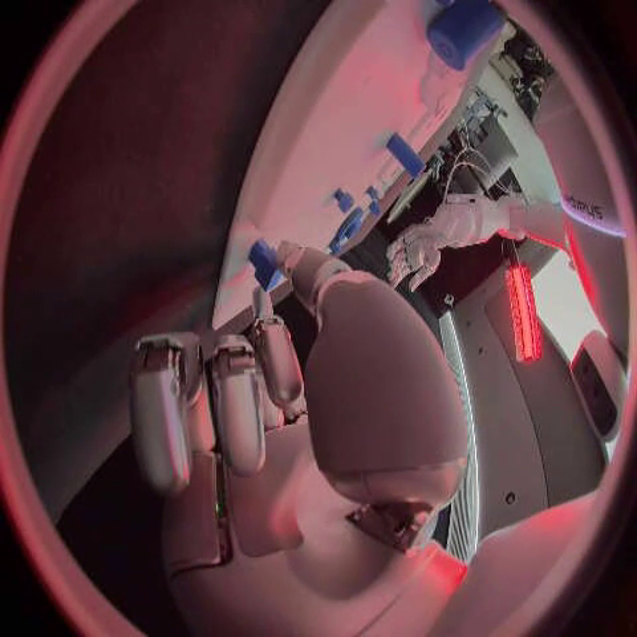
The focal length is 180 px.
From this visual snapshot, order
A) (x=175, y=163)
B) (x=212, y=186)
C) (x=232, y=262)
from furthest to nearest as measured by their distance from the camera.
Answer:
(x=232, y=262), (x=212, y=186), (x=175, y=163)

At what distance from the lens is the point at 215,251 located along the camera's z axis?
0.327ft

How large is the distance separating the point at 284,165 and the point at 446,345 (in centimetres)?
268.0

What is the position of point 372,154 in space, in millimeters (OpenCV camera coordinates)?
(49, -110, 121)

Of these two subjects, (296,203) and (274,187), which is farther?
(296,203)

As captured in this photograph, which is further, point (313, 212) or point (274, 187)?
point (313, 212)

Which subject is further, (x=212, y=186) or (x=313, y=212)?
(x=313, y=212)

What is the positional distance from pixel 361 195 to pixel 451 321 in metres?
2.783

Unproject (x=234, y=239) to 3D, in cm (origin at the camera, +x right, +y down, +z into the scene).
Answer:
(-4.8, -3.8, 9.8)

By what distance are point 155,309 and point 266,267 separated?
0.076 meters

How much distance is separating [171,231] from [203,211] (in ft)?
0.057

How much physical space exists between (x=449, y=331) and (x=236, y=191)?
9.355 feet

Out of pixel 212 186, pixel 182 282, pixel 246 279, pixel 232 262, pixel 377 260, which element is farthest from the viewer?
pixel 377 260

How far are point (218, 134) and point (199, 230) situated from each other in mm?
41

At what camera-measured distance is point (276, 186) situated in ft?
0.240

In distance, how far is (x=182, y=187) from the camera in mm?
55

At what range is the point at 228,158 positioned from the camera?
0.063m

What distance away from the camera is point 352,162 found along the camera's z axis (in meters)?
0.110

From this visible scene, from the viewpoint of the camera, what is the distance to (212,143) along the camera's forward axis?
0.052 m

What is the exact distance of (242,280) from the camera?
145mm

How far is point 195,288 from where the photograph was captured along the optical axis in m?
0.106

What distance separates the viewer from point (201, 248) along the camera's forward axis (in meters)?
0.087

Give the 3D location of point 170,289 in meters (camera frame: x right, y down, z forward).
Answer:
(-0.085, -0.014, 0.086)
